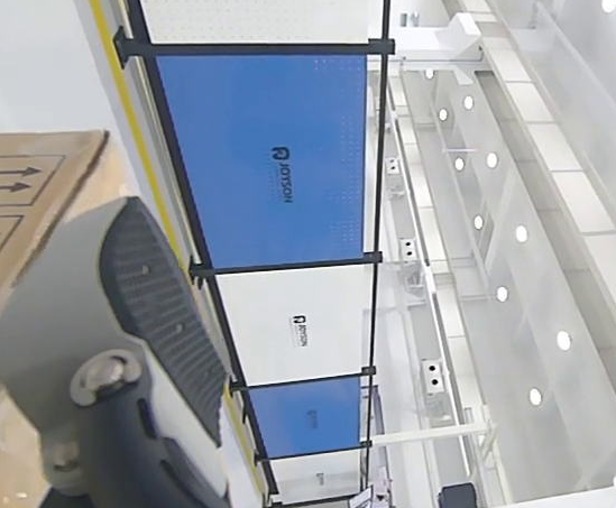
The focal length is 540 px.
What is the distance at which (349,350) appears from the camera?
13.416 ft

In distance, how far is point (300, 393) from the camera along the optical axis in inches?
178.84

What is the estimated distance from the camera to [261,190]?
2977 millimetres

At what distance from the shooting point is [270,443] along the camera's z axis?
517.8 centimetres

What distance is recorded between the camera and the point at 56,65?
5.972 feet

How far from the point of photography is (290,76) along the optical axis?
8.130 feet

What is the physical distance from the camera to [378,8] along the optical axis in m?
2.207

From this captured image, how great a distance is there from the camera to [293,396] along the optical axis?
4565 mm
